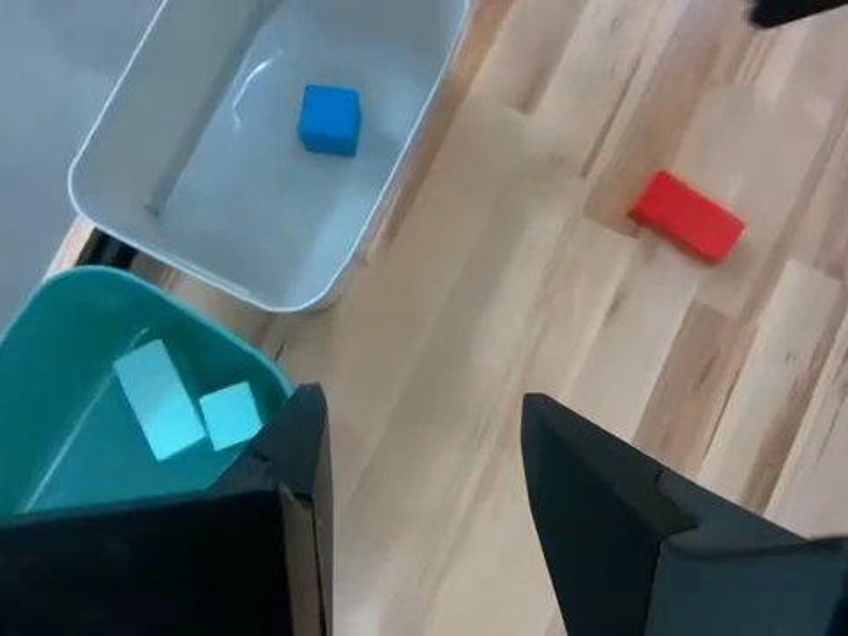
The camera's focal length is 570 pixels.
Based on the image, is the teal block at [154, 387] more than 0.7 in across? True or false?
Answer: True.
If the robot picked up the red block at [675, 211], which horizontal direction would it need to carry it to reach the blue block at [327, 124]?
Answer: left
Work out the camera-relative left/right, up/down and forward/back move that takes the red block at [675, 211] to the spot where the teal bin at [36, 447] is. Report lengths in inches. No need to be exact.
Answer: 14 to the left, 5 down, 1 back
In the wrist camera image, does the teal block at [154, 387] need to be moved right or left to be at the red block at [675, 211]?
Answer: right
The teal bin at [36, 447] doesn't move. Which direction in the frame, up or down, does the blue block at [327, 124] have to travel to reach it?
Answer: down
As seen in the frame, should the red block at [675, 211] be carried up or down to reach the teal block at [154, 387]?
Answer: down
